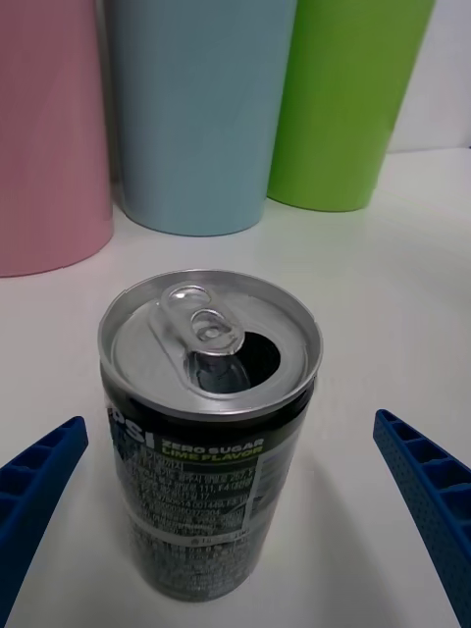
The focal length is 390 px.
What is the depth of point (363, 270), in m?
0.34
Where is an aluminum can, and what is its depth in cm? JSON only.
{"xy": [209, 433], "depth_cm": 7.5}
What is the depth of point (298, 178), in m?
0.42
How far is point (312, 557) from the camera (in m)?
0.15
